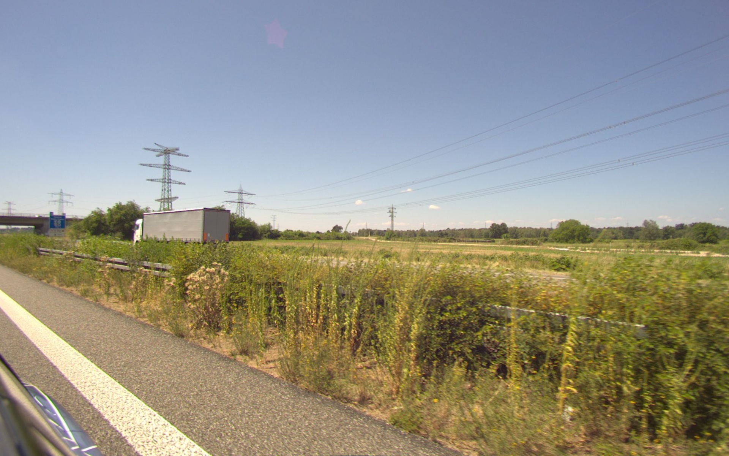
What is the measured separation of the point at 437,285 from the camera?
485 inches

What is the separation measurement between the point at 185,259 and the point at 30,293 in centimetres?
558

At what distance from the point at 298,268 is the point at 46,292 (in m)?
7.61

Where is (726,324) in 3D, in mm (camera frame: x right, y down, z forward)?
(2466, 635, 2537)

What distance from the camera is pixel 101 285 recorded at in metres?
10.6

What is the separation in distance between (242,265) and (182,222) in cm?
3223

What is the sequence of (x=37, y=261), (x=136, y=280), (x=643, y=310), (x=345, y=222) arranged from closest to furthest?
1. (x=643, y=310)
2. (x=345, y=222)
3. (x=136, y=280)
4. (x=37, y=261)

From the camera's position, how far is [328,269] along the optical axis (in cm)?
608

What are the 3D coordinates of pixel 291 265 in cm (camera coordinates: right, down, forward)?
(-105, 58, 591)

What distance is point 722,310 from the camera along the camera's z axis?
2.50 metres

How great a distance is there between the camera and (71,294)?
30.4 ft

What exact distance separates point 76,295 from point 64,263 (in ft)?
16.3

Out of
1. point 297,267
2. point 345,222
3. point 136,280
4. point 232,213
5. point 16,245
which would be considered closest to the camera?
point 345,222

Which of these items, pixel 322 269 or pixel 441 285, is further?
pixel 441 285

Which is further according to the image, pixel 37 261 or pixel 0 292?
pixel 37 261

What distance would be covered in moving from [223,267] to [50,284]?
8.28 m

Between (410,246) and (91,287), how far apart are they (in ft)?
34.4

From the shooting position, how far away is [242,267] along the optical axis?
6745 mm

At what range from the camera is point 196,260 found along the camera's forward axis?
7.73 metres

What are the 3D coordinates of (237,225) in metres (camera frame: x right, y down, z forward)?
(-10.55, -0.12, 32.95)

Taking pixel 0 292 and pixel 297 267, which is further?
pixel 0 292

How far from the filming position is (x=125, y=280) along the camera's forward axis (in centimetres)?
995

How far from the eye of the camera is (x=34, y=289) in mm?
10307
